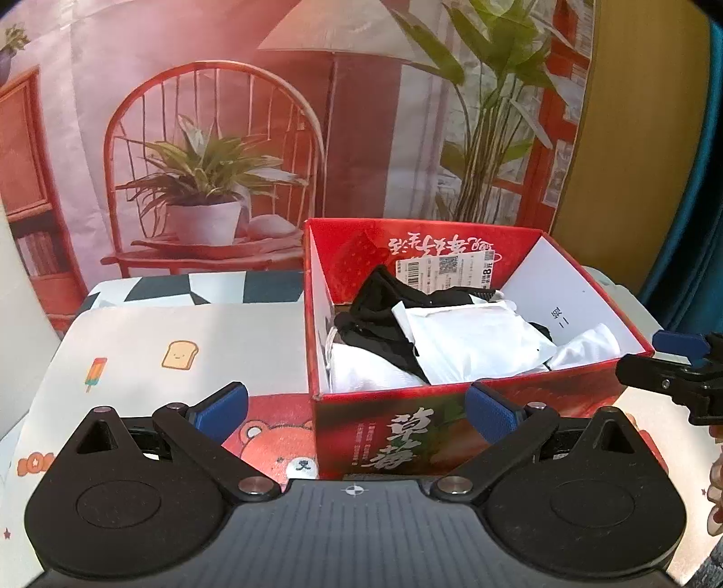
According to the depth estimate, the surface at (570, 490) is 1.9 in from the camera.
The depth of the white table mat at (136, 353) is 13.1 in.
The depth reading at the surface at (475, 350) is 10.1 in.
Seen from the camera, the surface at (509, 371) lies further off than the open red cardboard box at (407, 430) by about 2.0 in.
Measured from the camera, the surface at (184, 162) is 18.3 in away.
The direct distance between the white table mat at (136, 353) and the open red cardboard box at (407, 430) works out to 12.6 in.
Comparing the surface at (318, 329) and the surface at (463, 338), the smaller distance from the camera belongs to the surface at (318, 329).
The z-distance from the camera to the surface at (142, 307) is 15.6 in.
